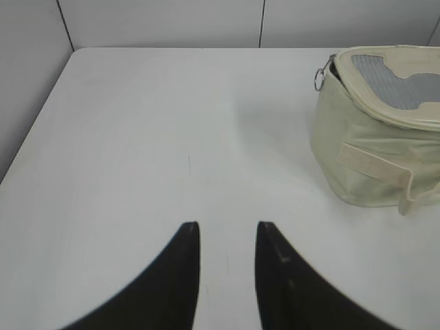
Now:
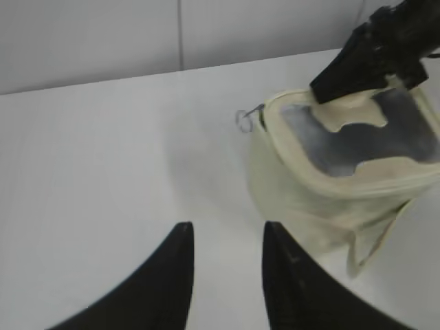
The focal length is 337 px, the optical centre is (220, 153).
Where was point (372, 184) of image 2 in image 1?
[434, 119]
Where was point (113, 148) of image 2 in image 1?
[190, 100]
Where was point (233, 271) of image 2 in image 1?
[284, 210]
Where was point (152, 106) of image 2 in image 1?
[228, 72]
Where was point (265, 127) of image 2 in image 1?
[335, 71]
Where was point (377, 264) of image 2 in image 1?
[427, 229]
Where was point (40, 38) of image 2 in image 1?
[145, 2]
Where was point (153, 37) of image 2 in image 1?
[238, 14]
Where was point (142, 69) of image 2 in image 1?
[223, 43]
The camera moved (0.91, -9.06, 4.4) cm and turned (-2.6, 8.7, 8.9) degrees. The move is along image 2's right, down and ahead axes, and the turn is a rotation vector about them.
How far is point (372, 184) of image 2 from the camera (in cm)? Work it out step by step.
Match in image 1: (434, 119)
Lens distortion: small
Corrected for the turn = (434, 119) rotated by (2.6, -8.7, -8.9) degrees = (361, 80)
Disparity in y = 80 − 184 = -104 px
Pixels from centre = 80 − 153 = -73 px
Depth = (focal length × move down − pixels from centre × move ahead) ÷ disparity = (337 × (-9.06) − (-73) × 4.4) ÷ (-104) = (-3053.22 − (-321.2)) ÷ (-104) = -2732.02 ÷ (-104) = 26.3 cm
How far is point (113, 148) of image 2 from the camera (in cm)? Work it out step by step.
Match in image 1: (190, 100)
Lens distortion: small
Corrected for the turn = (190, 100) rotated by (2.6, -8.7, -8.9) degrees = (128, 92)
Disparity in y = 92 − 148 = -56 px
Pixels from centre = 92 − 153 = -61 px
Depth = (focal length × move down − pixels from centre × move ahead) ÷ disparity = (337 × (-9.06) − (-61) × 4.4) ÷ (-56) = (-3053.22 − (-268.4)) ÷ (-56) = -2784.82 ÷ (-56) = 49.7 cm
